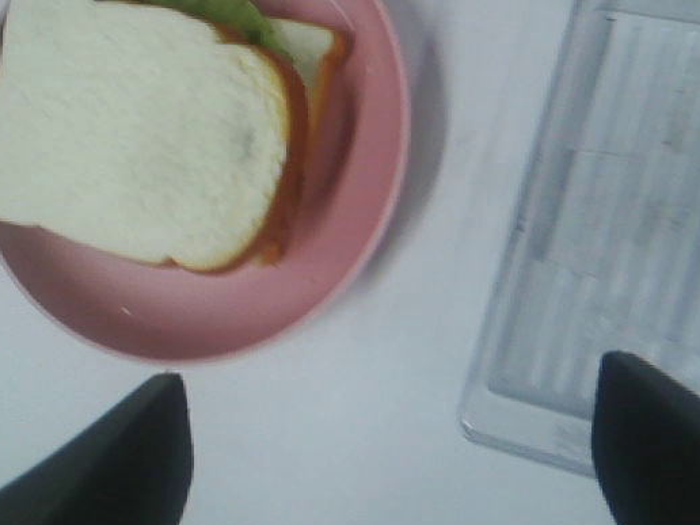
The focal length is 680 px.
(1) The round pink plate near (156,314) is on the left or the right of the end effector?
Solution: I'm going with left.
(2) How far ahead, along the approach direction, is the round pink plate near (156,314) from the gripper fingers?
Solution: 18.7 cm from the fingertips.
